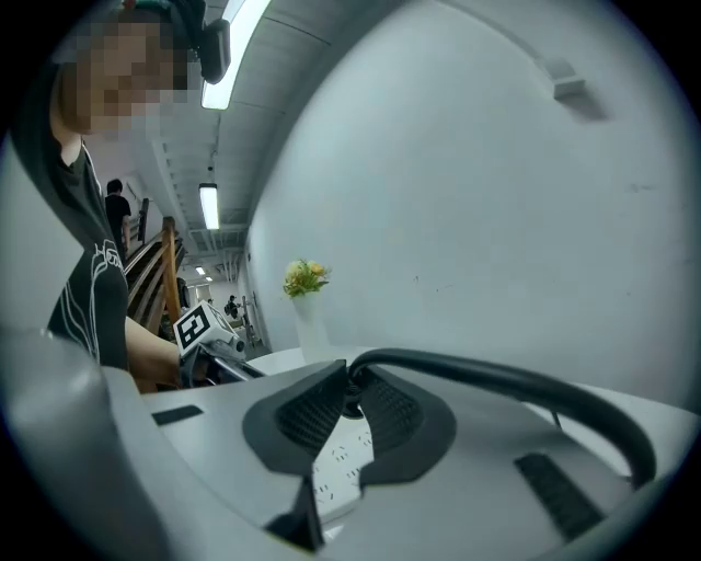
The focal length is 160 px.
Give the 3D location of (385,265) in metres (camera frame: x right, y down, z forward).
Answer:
(0.112, -0.048, 0.540)

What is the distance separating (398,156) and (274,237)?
1.365m

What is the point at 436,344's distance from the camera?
1.392ft

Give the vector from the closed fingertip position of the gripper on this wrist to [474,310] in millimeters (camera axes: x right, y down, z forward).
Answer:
(303, 20, 233)

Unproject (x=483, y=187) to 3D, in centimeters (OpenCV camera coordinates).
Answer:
(29.6, -20.7, 28.3)

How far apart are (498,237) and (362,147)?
55.5cm

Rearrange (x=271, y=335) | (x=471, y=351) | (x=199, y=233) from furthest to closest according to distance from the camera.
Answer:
(x=199, y=233)
(x=271, y=335)
(x=471, y=351)

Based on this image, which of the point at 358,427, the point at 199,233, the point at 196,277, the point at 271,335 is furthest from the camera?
the point at 196,277

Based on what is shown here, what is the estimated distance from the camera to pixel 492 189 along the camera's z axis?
27.0cm

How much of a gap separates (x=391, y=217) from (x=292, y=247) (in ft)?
2.751

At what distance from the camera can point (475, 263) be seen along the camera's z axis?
0.328 meters

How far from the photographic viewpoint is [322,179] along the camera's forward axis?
2.462 feet

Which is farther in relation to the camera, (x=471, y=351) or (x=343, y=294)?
(x=343, y=294)

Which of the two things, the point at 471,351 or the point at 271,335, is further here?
the point at 271,335

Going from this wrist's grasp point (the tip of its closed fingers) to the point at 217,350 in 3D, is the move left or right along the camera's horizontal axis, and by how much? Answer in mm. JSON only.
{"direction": "left", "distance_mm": 182}

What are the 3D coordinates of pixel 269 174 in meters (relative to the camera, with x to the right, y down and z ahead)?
(-0.848, -1.103, 1.454)

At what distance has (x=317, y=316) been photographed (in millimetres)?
516

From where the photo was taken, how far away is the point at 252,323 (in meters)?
3.772

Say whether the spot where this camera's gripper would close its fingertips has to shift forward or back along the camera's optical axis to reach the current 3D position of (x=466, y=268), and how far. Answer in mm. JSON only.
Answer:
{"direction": "forward", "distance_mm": 242}

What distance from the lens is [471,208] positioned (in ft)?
1.032

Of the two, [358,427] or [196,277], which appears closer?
[358,427]

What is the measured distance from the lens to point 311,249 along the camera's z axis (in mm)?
913

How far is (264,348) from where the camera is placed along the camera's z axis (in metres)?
3.081

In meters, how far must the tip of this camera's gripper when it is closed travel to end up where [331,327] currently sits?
0.780

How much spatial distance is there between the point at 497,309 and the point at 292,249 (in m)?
1.159

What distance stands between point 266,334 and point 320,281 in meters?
2.691

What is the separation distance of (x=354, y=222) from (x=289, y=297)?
367 mm
